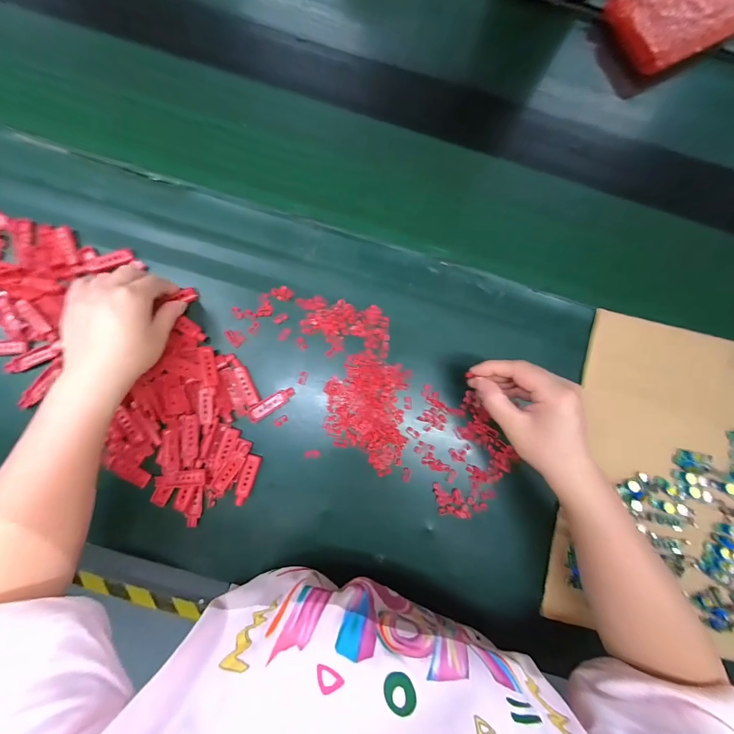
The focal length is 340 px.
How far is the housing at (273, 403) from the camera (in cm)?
37.5
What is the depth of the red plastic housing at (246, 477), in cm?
36.6
